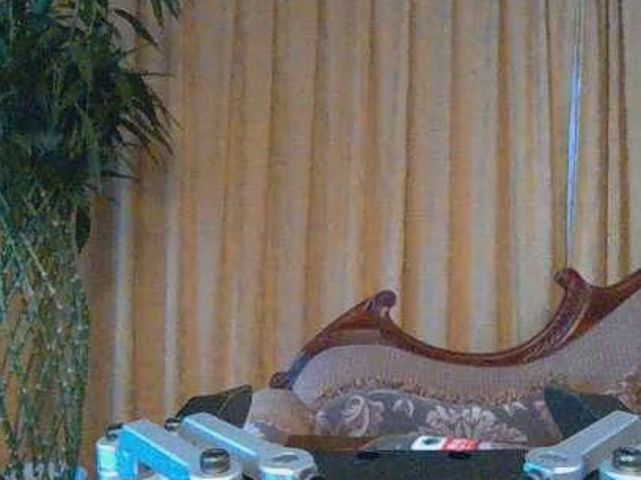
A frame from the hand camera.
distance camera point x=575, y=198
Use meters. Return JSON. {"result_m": 2.281}
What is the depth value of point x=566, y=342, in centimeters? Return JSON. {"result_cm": 178.9}
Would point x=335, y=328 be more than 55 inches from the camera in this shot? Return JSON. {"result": true}
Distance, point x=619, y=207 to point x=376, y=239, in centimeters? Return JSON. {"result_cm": 94.6}
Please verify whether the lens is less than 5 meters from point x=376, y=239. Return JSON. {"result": true}
